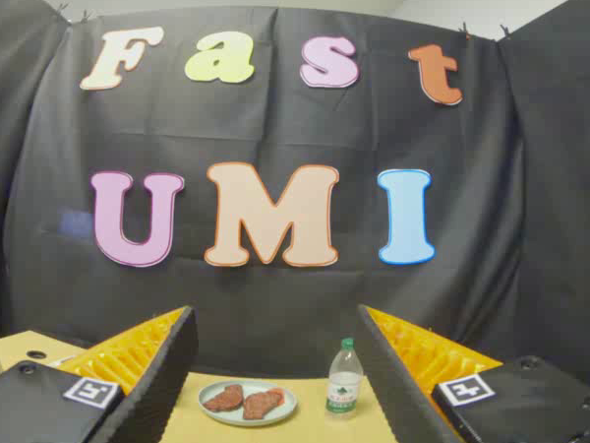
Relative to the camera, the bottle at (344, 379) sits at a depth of 0.51 m.
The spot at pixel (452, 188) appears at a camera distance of 0.87 m.
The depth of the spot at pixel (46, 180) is 0.80 m.
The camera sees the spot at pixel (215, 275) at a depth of 0.84 m.
